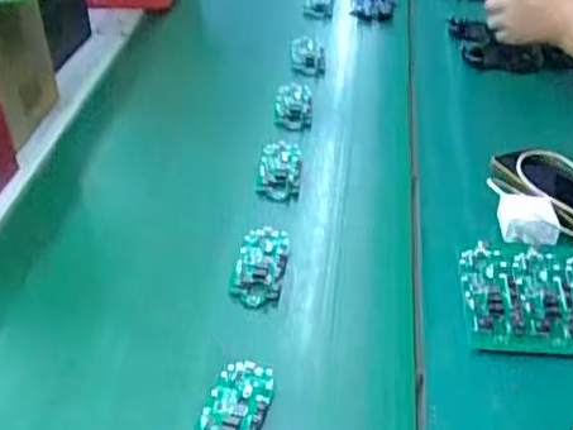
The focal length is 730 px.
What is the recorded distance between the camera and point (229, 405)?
0.547m

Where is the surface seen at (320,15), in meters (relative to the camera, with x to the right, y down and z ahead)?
(0.047, -0.274, 1.006)

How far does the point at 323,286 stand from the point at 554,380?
0.215 metres

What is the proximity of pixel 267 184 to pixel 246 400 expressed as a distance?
10.16 inches

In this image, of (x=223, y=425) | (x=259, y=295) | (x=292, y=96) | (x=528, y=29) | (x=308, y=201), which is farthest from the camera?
(x=528, y=29)

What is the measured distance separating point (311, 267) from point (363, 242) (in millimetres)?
70

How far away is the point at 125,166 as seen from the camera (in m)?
0.791

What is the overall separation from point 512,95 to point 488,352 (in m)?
0.440

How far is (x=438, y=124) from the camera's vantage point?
1009 millimetres

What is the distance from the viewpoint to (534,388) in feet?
1.848

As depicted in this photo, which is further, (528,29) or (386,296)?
(528,29)

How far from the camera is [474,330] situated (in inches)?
23.48

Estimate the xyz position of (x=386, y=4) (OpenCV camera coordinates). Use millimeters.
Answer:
(143, -301, 1040)

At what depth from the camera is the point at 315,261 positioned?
2.240ft

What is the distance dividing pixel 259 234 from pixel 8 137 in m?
0.262

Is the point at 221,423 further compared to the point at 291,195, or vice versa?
the point at 291,195

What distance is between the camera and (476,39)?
3.197 ft

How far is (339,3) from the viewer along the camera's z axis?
1.003m

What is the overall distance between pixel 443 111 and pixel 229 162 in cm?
32.7

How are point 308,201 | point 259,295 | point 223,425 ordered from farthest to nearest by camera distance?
1. point 308,201
2. point 259,295
3. point 223,425

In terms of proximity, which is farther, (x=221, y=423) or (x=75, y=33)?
(x=75, y=33)

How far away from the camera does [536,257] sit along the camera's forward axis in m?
0.657

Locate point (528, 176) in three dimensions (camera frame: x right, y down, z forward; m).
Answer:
(0.255, -0.041, 0.763)
